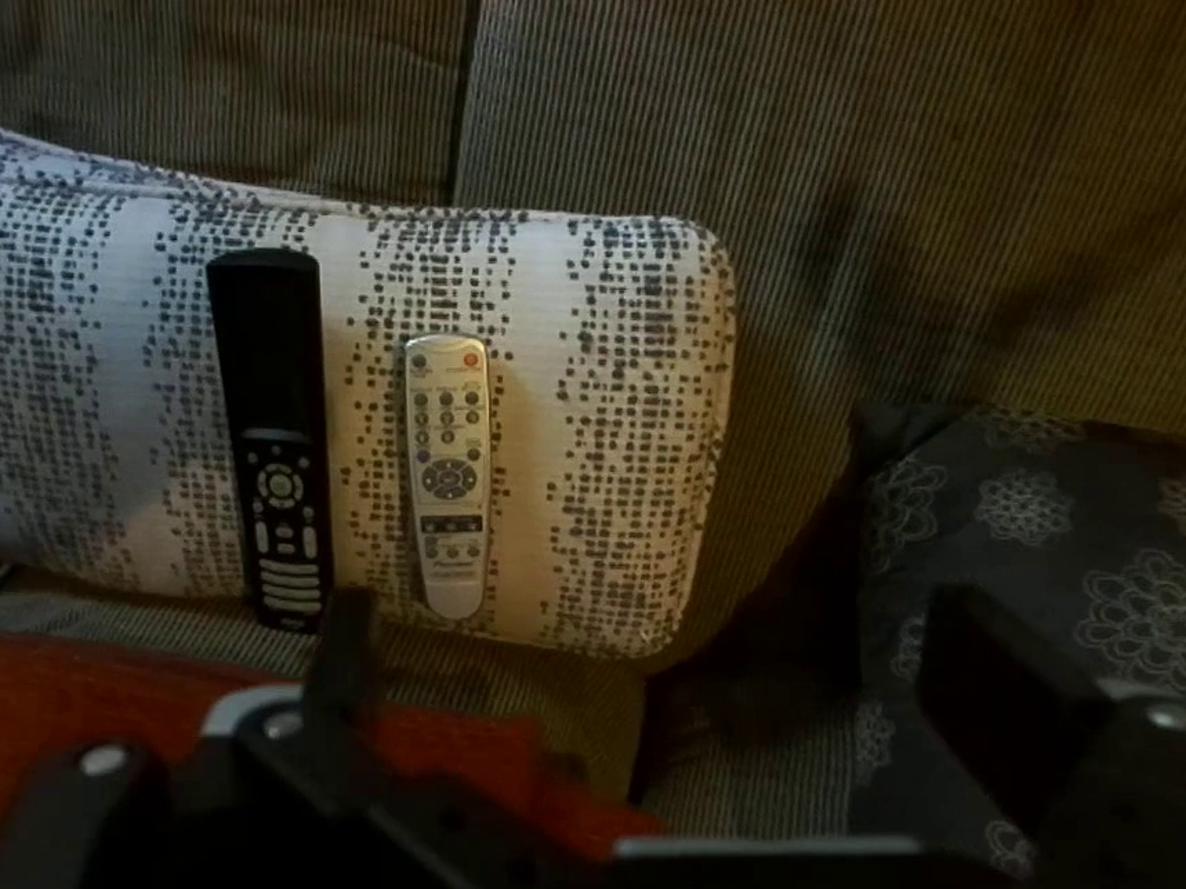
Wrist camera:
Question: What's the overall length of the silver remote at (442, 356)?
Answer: Roughly 16.6 cm at its longest.

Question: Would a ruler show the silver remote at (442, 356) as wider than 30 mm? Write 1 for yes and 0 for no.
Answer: 1

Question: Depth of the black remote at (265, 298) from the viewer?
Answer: Roughly 52.8 cm from the viewpoint.

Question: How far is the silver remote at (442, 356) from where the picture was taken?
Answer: The silver remote at (442, 356) sits about 54.7 cm away.

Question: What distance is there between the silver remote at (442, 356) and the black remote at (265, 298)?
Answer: Roughly 9.8 cm.

